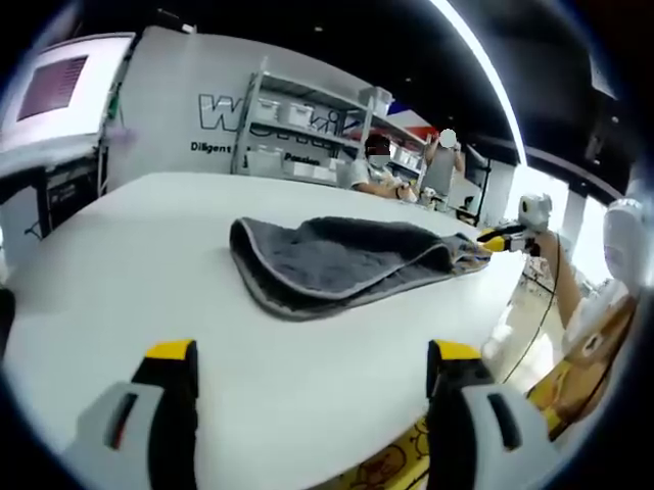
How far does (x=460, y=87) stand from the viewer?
222.8 centimetres

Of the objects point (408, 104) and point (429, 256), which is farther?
point (408, 104)

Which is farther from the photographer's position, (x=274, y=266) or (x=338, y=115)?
(x=338, y=115)

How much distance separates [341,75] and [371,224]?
3492mm

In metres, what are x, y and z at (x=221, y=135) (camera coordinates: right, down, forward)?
(-1.245, -1.354, 2.192)

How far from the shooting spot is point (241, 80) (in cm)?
196.9

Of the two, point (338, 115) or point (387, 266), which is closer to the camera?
point (387, 266)

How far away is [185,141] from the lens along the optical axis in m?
1.97

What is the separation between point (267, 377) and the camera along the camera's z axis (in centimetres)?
11.1

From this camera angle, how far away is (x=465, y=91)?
2280 millimetres

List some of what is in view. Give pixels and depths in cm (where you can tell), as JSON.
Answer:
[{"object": "white table", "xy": [133, 255]}, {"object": "grey quilted towel", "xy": [327, 261], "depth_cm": 24.0}]

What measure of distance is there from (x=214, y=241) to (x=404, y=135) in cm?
380.2

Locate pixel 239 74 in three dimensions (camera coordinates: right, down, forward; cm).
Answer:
(-103.8, -215.1, 191.1)

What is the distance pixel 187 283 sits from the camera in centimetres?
17.4

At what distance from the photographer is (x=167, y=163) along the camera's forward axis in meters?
1.94

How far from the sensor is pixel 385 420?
0.09 metres

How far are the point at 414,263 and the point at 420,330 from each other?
15.1 cm

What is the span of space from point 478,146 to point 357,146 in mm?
4369
